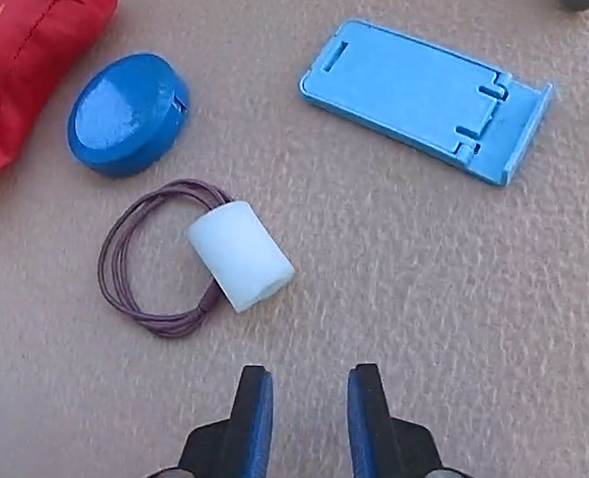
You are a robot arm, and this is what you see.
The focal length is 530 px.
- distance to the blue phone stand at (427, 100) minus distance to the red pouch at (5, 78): -3 cm.
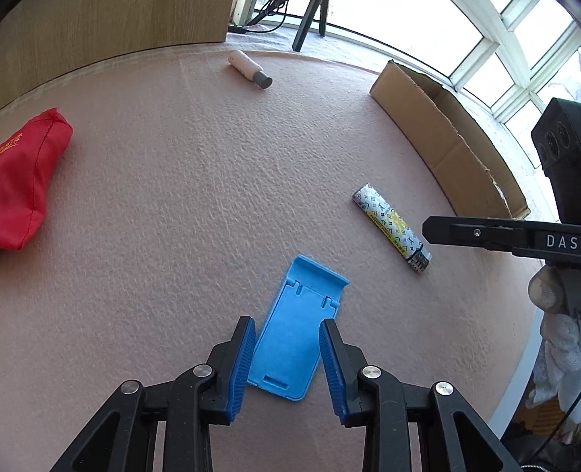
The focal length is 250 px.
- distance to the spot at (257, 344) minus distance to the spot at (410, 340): -3 cm.
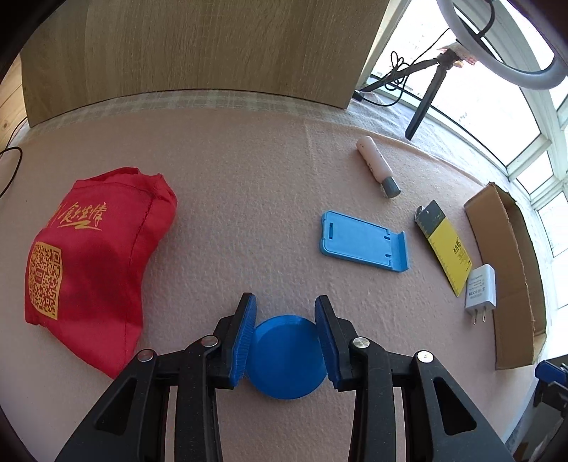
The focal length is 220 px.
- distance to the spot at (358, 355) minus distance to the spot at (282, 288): -7 cm.
